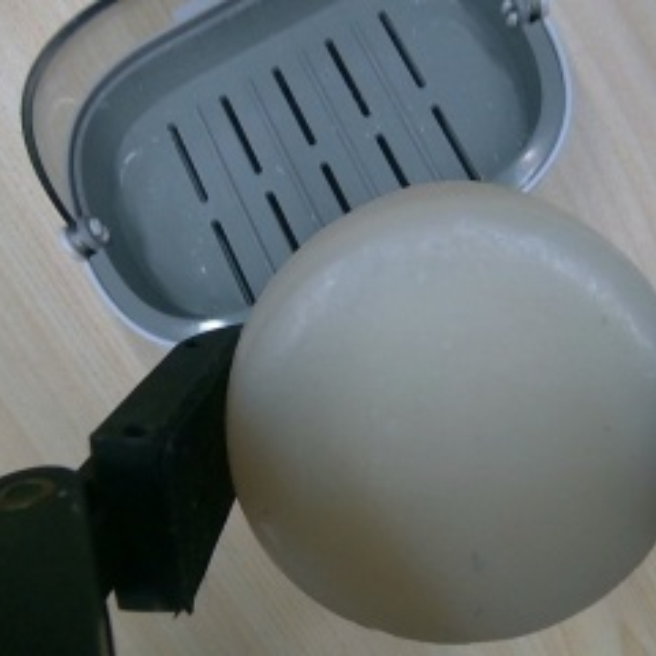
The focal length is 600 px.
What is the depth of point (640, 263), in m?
0.204
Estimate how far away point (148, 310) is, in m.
0.179
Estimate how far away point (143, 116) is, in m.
0.185
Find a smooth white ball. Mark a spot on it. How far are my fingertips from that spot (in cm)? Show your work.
Where the fingertips would meet: at (439, 362), depth: about 11.2 cm
Smooth white ball: at (463, 400), depth: about 7.5 cm
Ahead = object depth - fingertip depth = 7.5 - 11.2 = -3.7 cm
Right of the fingertips: about 0.0 cm
Down from the fingertips: about 0.3 cm
Straight-line distance = sqrt(ahead^2 + right^2 + down^2) = sqrt((-3.7)^2 + 0.0^2 + 0.3^2) = 3.7 cm
